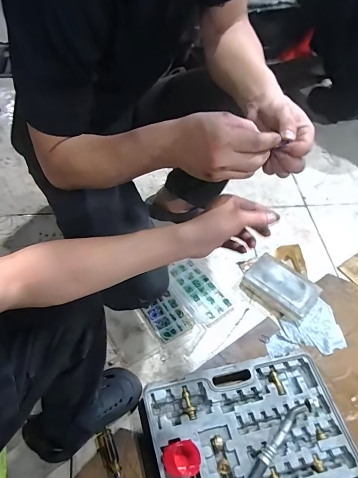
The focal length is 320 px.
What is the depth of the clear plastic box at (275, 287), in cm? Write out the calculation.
Edge pixels: (249, 265), (311, 309)
Actual size ≈ 22.2 cm
Size in the image = √((311 − 249)² + (309 − 265)²) = 76 px
Depth = focal length × actual size / size in the image = 320 × 22.2 / 76 = 93.5 cm
